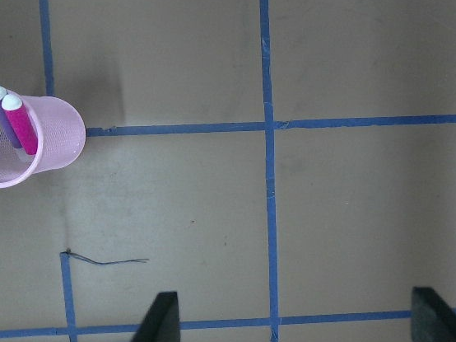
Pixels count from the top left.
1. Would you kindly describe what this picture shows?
The picture looks down on a greyish-brown surface marked into a grid with blue tape, with a cup of markers lying at the left edge.
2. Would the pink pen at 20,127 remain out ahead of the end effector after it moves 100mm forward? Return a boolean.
true
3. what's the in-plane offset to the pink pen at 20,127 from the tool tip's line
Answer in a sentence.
Move 232mm left and 66mm up to align with the pink pen at 20,127.
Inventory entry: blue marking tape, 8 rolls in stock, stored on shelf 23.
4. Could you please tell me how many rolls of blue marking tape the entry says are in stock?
The entry says there are 8 rolls in stock.
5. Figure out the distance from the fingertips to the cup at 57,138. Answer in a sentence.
I'd put it at 306mm.
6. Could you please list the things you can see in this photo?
I can see a light pink cup holding markers, blue tape lines on a flat surface, a loose dark strand, and dark gripper tips at the bottom edge.
